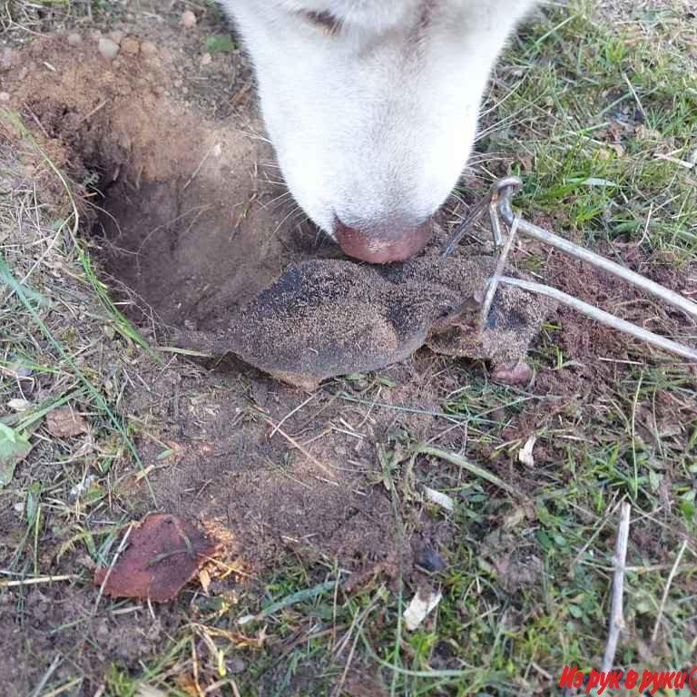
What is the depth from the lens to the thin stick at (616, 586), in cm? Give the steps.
Opposite edges: (629, 503), (609, 671)
True span across the view ≈ 5.1 cm
Span in the image = sqrt((629 - 609)^2 + (671 - 503)^2) = 169 px
Focal length ≈ 740 px
Depth = focal length * true span / span in the image = 740 * 5.1 / 169 = 22.3 cm
